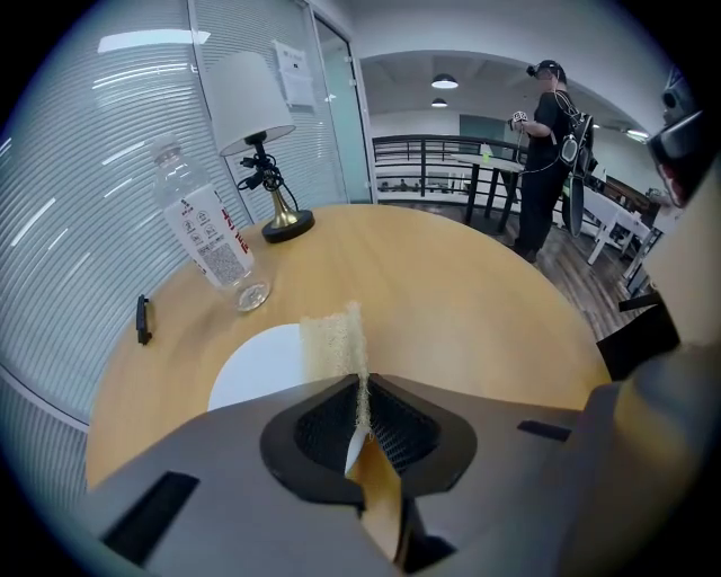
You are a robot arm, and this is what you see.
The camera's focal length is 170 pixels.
The distance separating the plate at (263, 366) and the spot at (263, 352) is roughly 0.6 inches.
Of the plate at (263, 366) and the spot at (432, 182), the more remote from the camera is the spot at (432, 182).
Relative to the camera, the spot at (263, 352) sits at a depth of 6.1 inches.
Of the spot at (263, 331) and the spot at (491, 353), the shallower in depth is the spot at (491, 353).
The camera sees the spot at (252, 241) at a depth of 15.2 inches.
The spot at (331, 193) has a depth from the camera of 52.9 inches.
The spot at (361, 243) appears at a camera distance of 11.3 inches.
The spot at (432, 182) and the spot at (331, 193) sit about 74.8 inches from each other.
